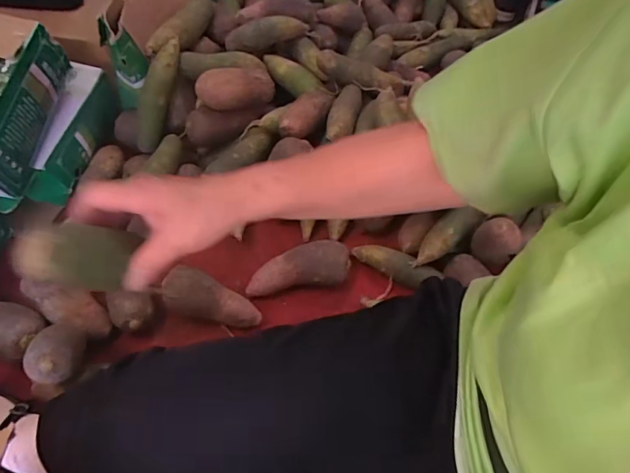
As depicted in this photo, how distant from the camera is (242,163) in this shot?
826 mm

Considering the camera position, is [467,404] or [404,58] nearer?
[467,404]

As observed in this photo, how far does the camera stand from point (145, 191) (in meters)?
0.333

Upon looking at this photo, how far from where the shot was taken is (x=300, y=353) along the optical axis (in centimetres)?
36.5

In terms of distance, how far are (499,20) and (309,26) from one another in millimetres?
655

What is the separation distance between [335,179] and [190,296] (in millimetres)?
424

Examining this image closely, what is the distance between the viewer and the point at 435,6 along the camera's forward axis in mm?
1354

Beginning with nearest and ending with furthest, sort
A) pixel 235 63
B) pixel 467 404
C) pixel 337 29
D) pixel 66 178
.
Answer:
pixel 467 404 → pixel 66 178 → pixel 235 63 → pixel 337 29

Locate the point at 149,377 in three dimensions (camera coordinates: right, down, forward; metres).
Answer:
(-0.120, 0.102, 0.316)

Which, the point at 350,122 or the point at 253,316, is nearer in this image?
the point at 253,316

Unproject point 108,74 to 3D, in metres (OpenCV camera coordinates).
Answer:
(-0.426, -0.334, 0.896)

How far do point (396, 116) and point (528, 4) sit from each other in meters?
0.839

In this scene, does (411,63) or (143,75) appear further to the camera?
(411,63)

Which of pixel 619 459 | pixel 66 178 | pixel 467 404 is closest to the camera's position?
pixel 619 459

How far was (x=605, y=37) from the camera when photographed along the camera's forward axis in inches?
8.66

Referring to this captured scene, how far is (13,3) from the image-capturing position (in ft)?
3.128

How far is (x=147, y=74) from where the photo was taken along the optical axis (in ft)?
2.698

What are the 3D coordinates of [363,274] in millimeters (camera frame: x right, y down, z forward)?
(87, 69, 839)

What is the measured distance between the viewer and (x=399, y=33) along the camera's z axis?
1220 mm

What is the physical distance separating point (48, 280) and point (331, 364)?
22.1 centimetres

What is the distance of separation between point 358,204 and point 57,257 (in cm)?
23.6

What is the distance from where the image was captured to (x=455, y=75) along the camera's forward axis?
1.087 feet

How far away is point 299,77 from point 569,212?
762mm
